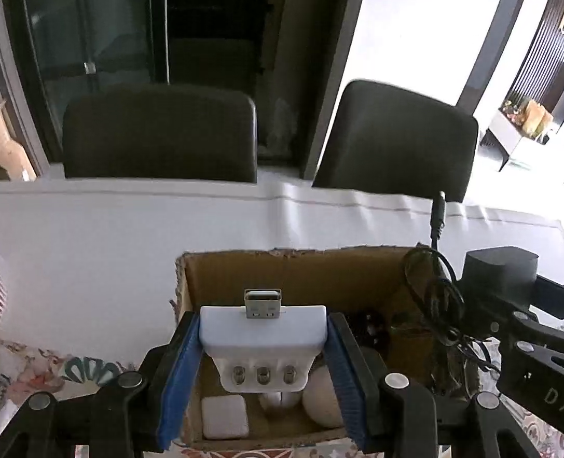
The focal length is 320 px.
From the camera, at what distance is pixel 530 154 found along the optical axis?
198.5cm

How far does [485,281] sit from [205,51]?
9.867 feet

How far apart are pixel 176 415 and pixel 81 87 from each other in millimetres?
1632

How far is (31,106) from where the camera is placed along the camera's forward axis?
1.170m

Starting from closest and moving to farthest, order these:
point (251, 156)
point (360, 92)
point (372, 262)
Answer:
point (372, 262), point (251, 156), point (360, 92)

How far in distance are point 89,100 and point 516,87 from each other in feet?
9.497

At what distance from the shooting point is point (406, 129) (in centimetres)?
66.9

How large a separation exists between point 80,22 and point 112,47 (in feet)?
0.677

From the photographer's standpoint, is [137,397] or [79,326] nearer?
[137,397]

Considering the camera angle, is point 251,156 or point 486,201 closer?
point 251,156

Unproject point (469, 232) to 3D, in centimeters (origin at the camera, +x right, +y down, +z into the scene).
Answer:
(36.5, 0.3, 54.3)

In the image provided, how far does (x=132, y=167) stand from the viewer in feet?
1.702

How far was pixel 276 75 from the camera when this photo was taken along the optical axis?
4.636 ft

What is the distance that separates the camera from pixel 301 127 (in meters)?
1.622

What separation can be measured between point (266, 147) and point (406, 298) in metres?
1.529

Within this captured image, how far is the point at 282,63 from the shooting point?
53.67 inches

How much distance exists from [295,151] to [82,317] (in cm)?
152.3

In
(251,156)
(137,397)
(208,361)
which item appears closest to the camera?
(137,397)

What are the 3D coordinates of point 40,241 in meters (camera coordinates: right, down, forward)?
(-0.368, 0.016, 0.387)

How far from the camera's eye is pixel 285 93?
1.488m

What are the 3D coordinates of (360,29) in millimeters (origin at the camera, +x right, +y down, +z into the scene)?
(315, -773, 1036)

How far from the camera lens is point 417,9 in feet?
3.120

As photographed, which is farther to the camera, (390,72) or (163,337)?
(390,72)
